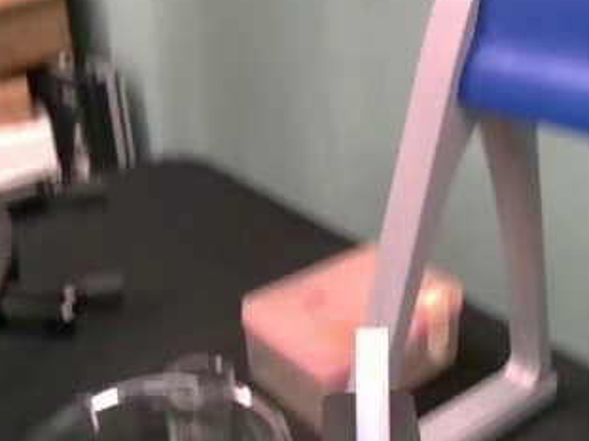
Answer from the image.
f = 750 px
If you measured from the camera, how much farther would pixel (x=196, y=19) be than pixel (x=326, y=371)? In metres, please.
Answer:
The gap is 0.960 m.
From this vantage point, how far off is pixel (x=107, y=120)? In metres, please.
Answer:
It's about 1.661 m away.
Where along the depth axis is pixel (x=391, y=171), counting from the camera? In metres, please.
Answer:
Around 1.026 m.
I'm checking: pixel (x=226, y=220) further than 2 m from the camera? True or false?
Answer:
False
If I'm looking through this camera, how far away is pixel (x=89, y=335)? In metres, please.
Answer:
Approximately 0.540 m.
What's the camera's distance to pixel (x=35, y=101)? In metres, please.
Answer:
Depth: 1.820 m.
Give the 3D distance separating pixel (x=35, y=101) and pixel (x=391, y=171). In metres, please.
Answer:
approx 1.125 m
